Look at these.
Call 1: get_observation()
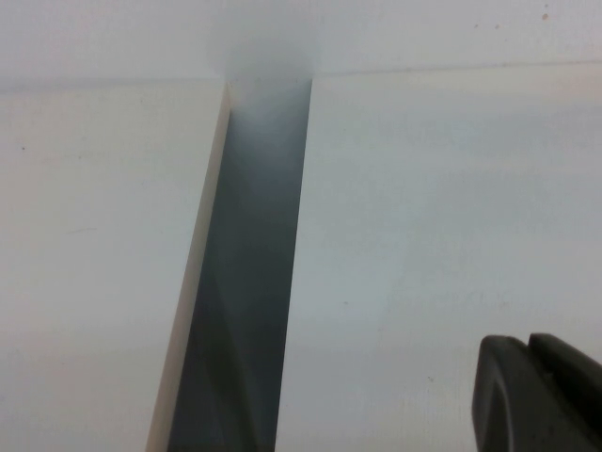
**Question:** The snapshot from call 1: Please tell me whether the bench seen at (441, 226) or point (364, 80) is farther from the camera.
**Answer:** point (364, 80)

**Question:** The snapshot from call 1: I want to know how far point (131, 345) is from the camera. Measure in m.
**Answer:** about 0.351 metres

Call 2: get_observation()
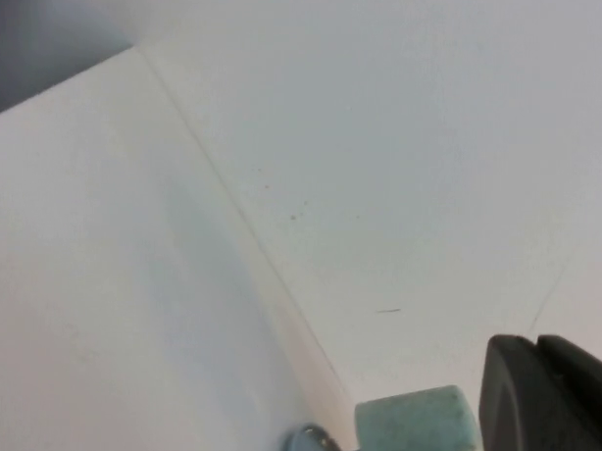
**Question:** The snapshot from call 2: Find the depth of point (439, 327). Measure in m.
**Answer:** about 0.649 metres

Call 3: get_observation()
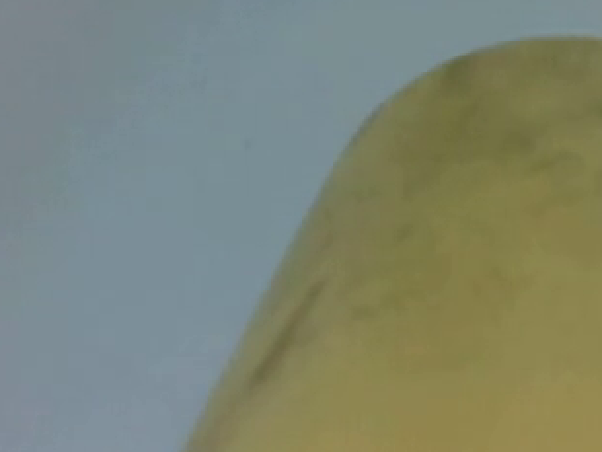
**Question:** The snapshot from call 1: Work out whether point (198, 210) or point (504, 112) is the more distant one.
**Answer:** point (504, 112)

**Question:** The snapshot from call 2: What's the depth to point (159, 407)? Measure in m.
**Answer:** about 0.378 metres

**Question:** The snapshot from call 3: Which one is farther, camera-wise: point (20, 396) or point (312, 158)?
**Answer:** point (20, 396)

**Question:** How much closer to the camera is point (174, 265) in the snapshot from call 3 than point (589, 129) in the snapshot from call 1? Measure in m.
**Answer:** 0.145 metres

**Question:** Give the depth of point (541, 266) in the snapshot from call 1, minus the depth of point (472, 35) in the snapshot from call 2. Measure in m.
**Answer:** -0.155 metres

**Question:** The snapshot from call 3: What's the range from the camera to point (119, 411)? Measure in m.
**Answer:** about 0.368 metres

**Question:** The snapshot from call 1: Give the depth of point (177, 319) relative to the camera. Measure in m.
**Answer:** about 0.370 metres

